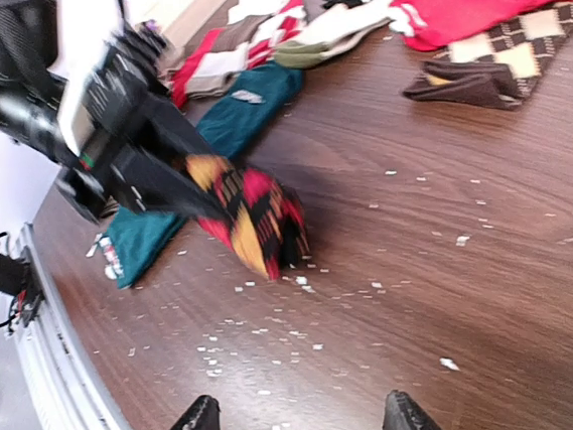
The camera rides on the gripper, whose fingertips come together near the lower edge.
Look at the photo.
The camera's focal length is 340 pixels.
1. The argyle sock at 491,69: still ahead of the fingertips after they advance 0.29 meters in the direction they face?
no
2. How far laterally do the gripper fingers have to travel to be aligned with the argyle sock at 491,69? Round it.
0.12 meters right
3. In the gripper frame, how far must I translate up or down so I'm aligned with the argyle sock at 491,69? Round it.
0.11 meters up
